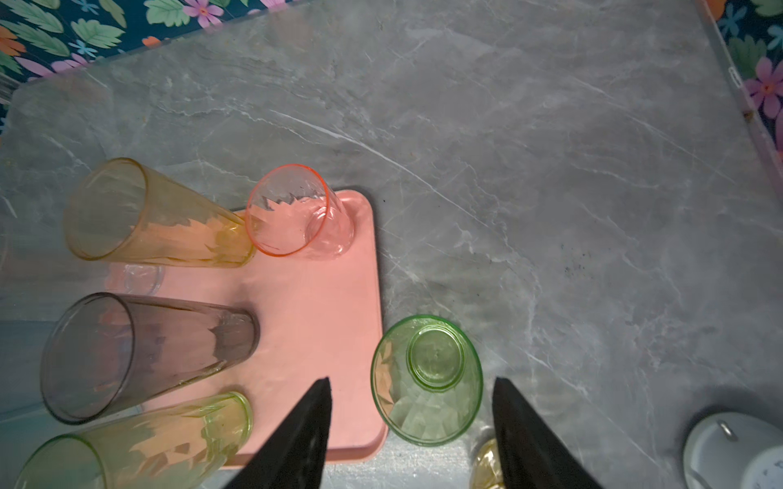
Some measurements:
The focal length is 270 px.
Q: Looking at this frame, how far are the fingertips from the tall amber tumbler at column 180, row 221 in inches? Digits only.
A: 10.3
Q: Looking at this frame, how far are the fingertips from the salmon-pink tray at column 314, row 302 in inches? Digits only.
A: 10.1
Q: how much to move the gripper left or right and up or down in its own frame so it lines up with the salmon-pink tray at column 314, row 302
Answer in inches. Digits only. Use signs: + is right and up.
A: (-4.3, -4.8)
